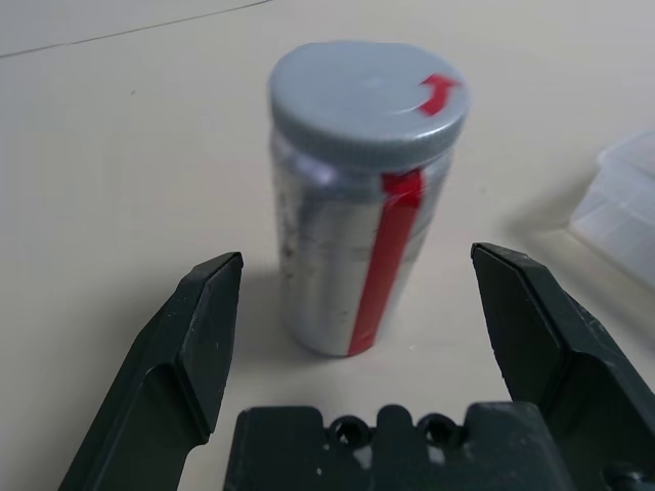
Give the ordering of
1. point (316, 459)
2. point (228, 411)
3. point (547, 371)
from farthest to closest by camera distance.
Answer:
point (228, 411)
point (547, 371)
point (316, 459)

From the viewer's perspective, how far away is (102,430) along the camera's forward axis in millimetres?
64

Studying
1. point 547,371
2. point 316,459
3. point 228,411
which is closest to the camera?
point 316,459

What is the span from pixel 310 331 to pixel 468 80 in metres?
0.27

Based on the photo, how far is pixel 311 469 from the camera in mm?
58

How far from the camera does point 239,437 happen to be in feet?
0.20

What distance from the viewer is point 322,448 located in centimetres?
6.1

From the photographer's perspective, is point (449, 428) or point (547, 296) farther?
point (547, 296)

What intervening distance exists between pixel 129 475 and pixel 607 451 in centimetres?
8.2

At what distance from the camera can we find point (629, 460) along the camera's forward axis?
0.221 feet

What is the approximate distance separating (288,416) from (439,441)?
0.080 ft

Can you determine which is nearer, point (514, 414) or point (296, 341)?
point (514, 414)

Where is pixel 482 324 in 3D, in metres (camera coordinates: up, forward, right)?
(-0.036, 0.188, 0.071)

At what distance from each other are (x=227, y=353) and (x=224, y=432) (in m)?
0.06

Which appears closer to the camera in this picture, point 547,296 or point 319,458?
point 319,458

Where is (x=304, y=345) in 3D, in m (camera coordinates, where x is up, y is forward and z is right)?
(-0.041, 0.172, -0.010)

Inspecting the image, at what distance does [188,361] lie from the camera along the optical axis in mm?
78

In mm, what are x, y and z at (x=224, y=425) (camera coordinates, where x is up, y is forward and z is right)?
(-67, 152, -39)

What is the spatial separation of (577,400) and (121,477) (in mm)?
83

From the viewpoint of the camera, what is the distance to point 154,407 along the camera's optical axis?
7.4cm

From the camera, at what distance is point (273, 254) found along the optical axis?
0.20 meters

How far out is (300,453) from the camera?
0.197ft

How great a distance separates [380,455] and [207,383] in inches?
1.76
